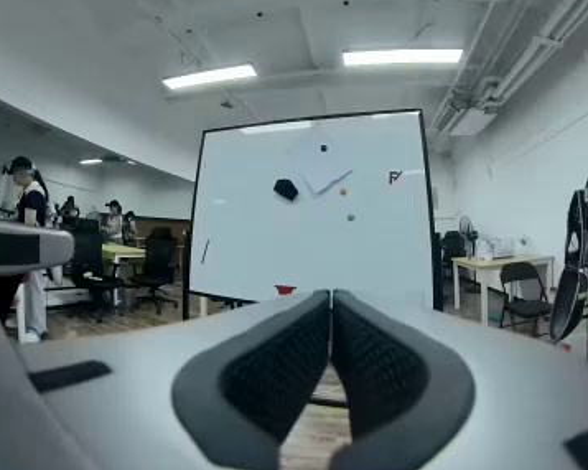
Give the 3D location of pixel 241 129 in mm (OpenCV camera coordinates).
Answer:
(-307, -570, 1294)

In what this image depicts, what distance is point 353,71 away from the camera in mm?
3148

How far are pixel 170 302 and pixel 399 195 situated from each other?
408.1 centimetres

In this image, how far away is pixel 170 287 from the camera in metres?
4.760

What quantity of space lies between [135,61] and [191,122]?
189.5 cm

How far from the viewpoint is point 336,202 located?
110.6cm

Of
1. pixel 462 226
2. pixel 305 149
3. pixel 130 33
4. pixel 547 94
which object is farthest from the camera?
pixel 462 226

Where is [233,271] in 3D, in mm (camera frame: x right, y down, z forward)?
(-302, 184, 1275)

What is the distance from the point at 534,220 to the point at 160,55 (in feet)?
19.865

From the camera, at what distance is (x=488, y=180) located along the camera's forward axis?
366.6 centimetres

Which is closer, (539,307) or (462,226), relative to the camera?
(539,307)

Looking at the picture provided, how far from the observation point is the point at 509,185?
3.029m

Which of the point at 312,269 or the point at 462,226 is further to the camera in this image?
the point at 462,226

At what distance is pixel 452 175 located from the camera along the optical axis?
504.3 cm

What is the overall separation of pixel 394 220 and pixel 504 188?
12.168 feet

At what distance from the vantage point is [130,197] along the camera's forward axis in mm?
5567

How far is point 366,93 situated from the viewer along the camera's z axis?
3615 millimetres

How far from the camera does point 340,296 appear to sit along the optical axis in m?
0.112

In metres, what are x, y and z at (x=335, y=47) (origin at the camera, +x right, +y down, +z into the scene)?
(0.531, -2.637, 2.832)

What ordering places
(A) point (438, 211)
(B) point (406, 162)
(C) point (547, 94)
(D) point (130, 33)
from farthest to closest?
(A) point (438, 211) → (D) point (130, 33) → (C) point (547, 94) → (B) point (406, 162)

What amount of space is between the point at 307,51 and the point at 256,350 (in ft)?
13.024

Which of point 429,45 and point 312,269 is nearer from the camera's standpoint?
point 312,269

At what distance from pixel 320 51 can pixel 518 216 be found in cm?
394.1
